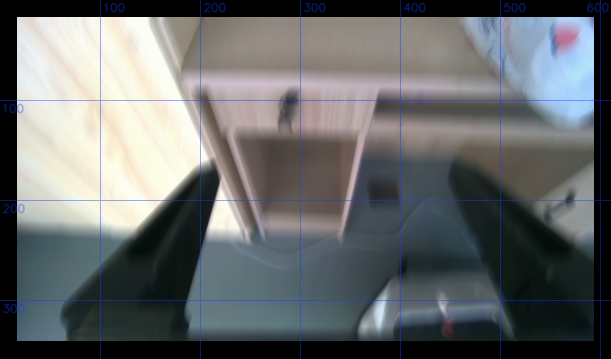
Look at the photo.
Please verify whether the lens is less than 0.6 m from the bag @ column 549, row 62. yes
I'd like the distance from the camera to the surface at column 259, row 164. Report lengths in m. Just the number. 0.897
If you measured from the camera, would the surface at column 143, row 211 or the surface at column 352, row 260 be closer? surface at column 143, row 211
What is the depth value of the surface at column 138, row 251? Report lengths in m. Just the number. 0.087
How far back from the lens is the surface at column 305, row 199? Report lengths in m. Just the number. 1.025
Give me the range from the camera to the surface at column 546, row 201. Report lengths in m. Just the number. 0.774
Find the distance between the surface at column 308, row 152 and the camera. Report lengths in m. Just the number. 1.130
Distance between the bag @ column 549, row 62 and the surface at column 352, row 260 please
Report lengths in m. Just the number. 0.798
